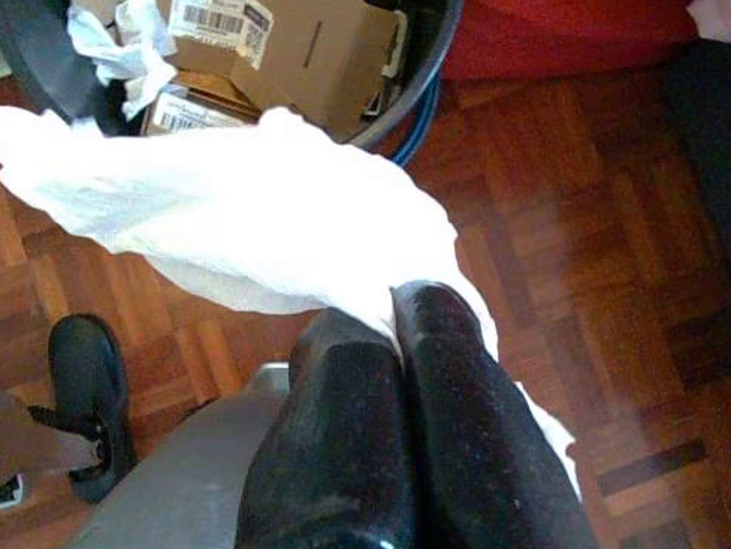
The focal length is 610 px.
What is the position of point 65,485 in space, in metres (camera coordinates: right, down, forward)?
(-0.327, 0.229, 0.646)

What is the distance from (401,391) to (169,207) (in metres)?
0.050

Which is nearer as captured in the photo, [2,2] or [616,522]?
[2,2]

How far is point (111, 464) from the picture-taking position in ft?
2.059

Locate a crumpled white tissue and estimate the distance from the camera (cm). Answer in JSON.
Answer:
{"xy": [217, 199], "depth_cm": 9.1}

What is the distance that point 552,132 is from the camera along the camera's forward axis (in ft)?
2.193

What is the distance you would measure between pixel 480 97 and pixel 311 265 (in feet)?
2.051

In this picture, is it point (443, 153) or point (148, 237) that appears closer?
point (148, 237)

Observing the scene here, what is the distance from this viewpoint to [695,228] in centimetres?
67.6

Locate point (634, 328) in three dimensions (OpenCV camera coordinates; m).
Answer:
(0.299, 0.061, 0.673)

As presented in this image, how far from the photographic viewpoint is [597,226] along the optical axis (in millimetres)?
672

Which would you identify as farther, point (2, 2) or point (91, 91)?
point (91, 91)

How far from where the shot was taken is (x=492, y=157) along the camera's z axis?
2.183ft

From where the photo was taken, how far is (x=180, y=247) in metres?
0.092

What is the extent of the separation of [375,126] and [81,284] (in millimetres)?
411

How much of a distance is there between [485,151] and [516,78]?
3.47 inches

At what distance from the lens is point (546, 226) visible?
669mm

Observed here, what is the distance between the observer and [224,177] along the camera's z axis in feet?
0.300
